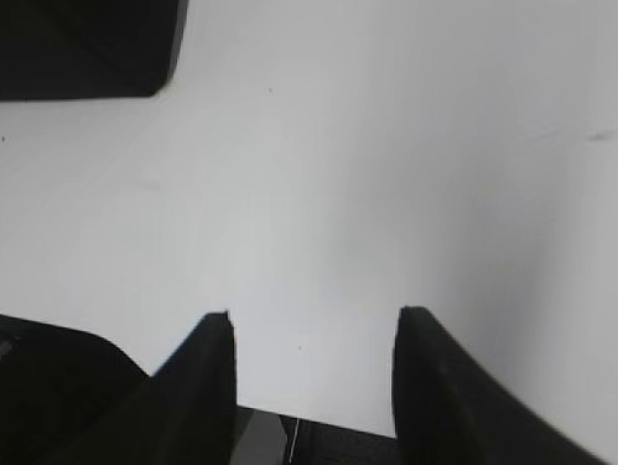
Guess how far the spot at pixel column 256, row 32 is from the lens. about 324 mm
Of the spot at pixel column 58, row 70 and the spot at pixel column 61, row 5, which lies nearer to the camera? the spot at pixel column 61, row 5
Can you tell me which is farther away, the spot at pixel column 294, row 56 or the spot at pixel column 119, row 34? the spot at pixel column 294, row 56
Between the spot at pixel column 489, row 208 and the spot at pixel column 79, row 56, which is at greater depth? the spot at pixel column 489, row 208
